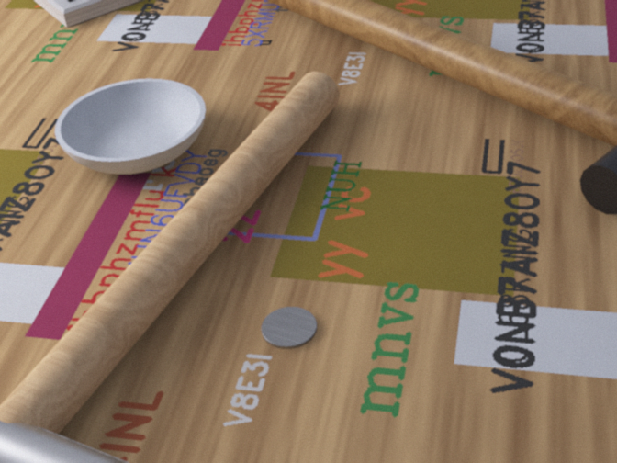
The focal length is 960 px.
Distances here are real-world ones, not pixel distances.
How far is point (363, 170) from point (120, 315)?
0.17 m

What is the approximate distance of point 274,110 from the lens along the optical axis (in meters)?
0.52

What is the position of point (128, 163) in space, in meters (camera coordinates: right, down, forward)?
(-0.094, -0.035, 0.497)

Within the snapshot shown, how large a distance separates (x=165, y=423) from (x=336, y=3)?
1.072 ft

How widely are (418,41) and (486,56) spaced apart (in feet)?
0.15

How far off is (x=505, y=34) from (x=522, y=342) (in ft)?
0.89

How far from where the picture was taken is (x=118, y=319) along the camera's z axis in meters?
0.40

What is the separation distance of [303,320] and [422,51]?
21.8 cm

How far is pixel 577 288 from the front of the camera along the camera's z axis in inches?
16.83

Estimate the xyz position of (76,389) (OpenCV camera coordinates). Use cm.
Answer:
(-9.2, 6.3, 38.0)

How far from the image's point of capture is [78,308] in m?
0.44

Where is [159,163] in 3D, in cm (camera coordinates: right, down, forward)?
(-7.9, -3.6, 50.5)

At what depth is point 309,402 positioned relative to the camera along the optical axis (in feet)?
1.28

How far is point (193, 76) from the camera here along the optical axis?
1.970 ft

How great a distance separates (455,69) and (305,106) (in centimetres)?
9.8

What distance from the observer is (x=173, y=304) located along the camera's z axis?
44.0 cm

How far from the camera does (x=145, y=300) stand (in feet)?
1.36

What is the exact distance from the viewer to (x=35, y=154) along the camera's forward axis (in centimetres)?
54.6
